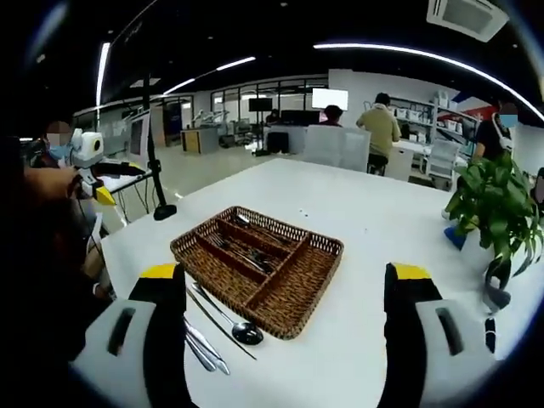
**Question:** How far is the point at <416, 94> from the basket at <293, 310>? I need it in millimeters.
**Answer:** 5472 mm

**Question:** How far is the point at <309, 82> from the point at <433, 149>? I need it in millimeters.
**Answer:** 4667 mm

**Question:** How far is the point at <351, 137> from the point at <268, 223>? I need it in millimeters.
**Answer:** 836 mm

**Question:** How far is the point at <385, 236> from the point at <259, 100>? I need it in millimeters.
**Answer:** 4360 mm

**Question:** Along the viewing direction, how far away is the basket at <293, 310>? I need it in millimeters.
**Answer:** 279 mm

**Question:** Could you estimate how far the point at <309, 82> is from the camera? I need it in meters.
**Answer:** 5.107 m

